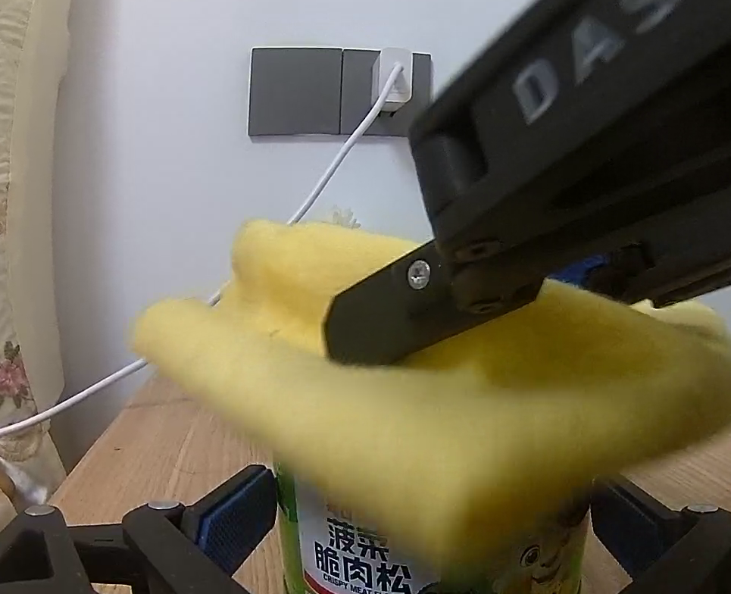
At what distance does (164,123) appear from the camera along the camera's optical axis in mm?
491

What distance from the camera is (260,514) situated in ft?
0.400

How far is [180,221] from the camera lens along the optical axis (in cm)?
50.4

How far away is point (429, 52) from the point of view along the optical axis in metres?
0.517

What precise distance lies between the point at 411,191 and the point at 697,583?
1.605 feet

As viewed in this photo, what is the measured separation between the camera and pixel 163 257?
1.659 feet

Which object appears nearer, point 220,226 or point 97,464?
point 97,464

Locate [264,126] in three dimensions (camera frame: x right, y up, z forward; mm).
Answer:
(-95, 156, 501)

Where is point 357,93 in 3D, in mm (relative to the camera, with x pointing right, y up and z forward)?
(-11, 190, 507)

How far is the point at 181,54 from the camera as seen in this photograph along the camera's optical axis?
19.12 inches

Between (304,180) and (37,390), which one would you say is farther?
(304,180)

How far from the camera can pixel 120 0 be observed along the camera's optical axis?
468mm

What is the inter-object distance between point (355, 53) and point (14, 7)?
1.045 feet

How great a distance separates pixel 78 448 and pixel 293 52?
1.400 ft

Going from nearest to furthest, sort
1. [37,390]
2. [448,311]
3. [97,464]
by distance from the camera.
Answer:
[448,311]
[97,464]
[37,390]

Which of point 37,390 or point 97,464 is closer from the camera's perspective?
point 97,464

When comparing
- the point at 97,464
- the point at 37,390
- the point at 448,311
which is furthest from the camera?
the point at 37,390

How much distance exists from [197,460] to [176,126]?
0.342m

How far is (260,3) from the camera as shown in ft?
1.605

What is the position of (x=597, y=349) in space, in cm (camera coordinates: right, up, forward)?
(4.2, -0.9, 9.6)

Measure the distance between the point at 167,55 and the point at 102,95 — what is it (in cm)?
7.2

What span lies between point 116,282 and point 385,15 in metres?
0.359

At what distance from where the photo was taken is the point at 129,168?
0.492 metres
